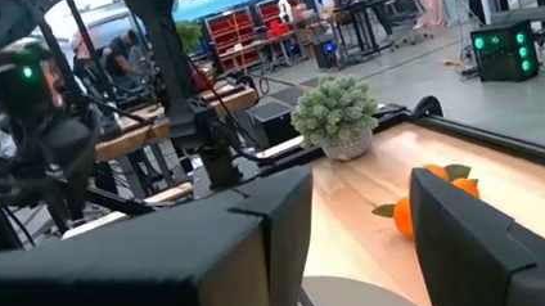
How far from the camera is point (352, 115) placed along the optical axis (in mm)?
687

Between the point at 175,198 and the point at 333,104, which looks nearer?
the point at 333,104

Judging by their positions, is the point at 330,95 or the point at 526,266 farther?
the point at 330,95

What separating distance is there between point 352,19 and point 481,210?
5.572 meters

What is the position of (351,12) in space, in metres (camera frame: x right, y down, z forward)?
(1.055, -1.874, 5.232)

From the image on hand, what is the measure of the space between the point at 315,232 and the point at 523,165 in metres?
0.279

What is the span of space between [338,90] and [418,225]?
0.624 meters

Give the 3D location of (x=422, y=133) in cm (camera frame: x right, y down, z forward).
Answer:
(27.6, -3.6, 72.4)

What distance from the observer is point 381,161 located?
0.674 m

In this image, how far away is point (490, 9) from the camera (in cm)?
411.3

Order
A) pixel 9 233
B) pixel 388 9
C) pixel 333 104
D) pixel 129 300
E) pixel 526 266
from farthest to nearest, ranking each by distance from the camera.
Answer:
pixel 388 9 > pixel 9 233 > pixel 333 104 > pixel 526 266 > pixel 129 300

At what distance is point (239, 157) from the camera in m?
0.858

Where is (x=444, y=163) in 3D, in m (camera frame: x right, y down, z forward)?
(0.252, 0.016, 0.577)

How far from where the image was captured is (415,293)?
0.358 metres

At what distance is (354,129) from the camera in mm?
695

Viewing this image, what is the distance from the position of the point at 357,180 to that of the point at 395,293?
0.934 ft

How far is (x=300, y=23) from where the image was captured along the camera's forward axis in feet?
17.168

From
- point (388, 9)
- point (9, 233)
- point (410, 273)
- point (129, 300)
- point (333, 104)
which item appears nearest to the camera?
point (129, 300)

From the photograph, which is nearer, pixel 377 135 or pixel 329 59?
pixel 377 135

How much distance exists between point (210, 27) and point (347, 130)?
187.46 inches

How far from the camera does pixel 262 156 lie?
33.94 inches

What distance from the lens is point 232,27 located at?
5.127 meters

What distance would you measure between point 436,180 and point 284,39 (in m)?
5.363
